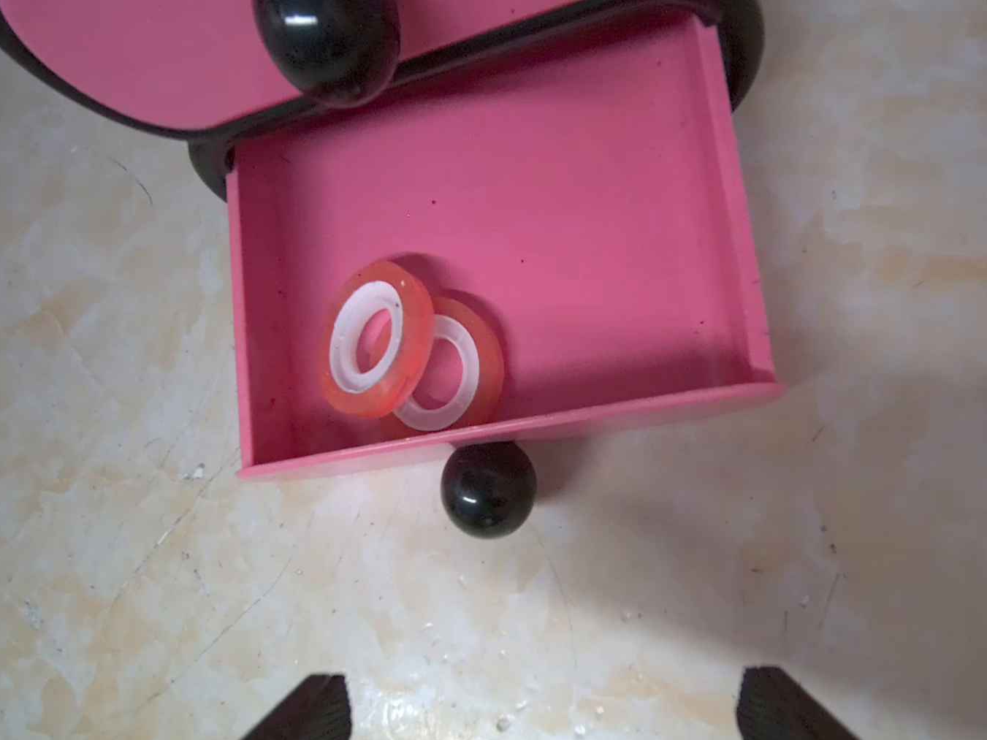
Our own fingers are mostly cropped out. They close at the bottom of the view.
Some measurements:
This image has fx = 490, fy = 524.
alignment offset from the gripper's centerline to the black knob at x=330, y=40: Left 4.5 centimetres; up 11.1 centimetres.
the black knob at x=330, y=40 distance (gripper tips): 13.7 centimetres.
